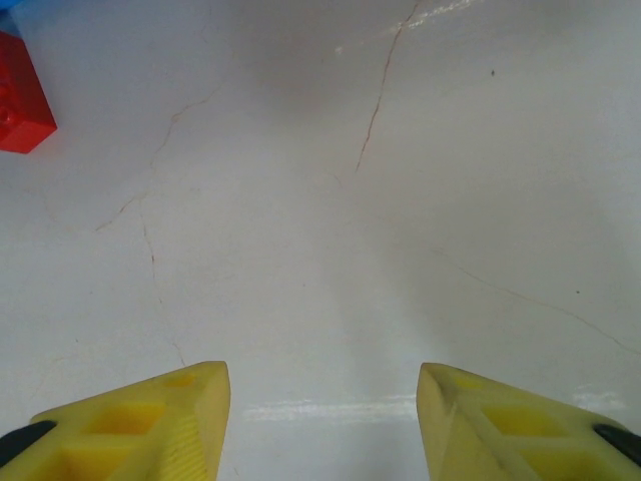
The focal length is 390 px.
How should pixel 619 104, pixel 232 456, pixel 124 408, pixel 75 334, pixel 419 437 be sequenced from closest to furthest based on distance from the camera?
pixel 124 408
pixel 619 104
pixel 419 437
pixel 232 456
pixel 75 334

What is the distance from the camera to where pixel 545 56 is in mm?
146

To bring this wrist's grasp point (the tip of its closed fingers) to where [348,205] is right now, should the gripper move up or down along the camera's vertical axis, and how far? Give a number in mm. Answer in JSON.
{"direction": "up", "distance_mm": 49}

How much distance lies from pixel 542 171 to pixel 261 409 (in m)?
0.164

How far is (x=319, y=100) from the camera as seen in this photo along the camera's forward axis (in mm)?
177

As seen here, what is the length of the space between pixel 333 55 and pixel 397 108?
1.52 inches

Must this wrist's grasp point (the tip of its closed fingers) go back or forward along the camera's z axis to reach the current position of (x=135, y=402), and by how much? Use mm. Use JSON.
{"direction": "back", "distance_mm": 23}

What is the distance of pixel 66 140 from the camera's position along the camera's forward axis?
0.233m

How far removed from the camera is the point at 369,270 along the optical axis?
0.173m

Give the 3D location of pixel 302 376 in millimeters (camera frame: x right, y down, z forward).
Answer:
(-7, 64, 186)

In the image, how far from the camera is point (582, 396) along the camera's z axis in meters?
0.147

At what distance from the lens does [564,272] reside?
0.482ft

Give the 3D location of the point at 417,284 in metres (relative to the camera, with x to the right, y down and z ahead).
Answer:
(0.042, 0.018, 0.166)

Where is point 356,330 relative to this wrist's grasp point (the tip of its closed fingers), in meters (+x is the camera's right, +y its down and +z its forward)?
(0.015, 0.006, 0.082)

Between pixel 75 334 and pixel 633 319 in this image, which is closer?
pixel 633 319

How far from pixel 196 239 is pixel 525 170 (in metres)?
0.154

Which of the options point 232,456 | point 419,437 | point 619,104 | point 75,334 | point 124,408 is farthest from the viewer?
point 75,334

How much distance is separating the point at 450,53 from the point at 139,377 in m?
0.226

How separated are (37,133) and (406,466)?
0.268 metres

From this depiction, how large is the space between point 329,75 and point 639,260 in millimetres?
141

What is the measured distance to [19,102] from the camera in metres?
0.218

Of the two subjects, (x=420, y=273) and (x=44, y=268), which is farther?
(x=44, y=268)

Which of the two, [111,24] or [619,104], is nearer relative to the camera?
[619,104]

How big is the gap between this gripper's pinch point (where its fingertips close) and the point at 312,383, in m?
0.097

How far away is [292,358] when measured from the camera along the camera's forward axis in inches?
7.38

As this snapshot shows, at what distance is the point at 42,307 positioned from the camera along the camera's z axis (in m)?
0.246

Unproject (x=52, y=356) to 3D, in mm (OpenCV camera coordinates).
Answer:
(-167, 73, 245)
